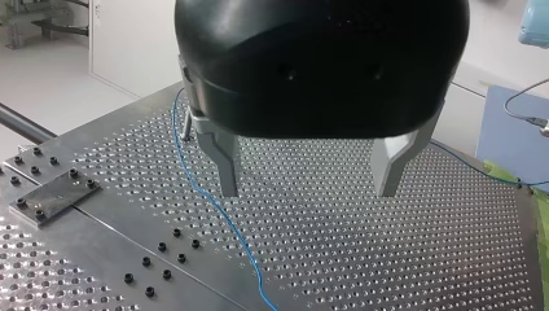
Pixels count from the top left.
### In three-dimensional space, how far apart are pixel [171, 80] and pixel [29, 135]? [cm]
125

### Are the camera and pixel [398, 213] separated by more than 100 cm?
nope

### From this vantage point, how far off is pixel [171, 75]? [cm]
183

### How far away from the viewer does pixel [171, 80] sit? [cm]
185

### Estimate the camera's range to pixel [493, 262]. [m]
0.68

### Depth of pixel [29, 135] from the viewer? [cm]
65

